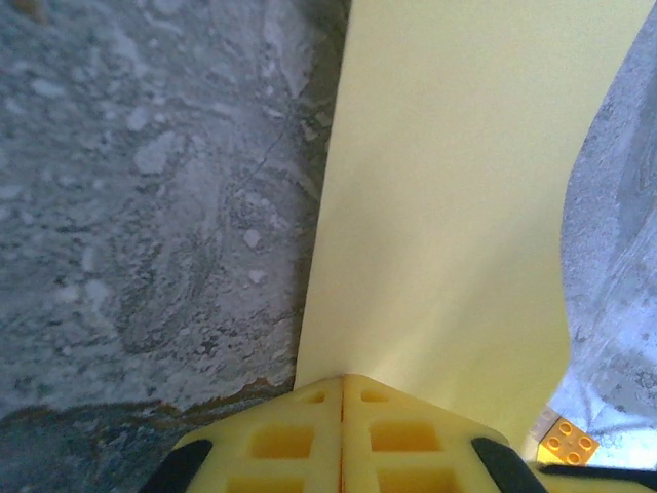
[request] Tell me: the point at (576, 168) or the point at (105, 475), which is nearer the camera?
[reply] the point at (105, 475)
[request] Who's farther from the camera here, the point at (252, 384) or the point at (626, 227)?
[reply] the point at (626, 227)
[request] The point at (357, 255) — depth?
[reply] 7.5 cm
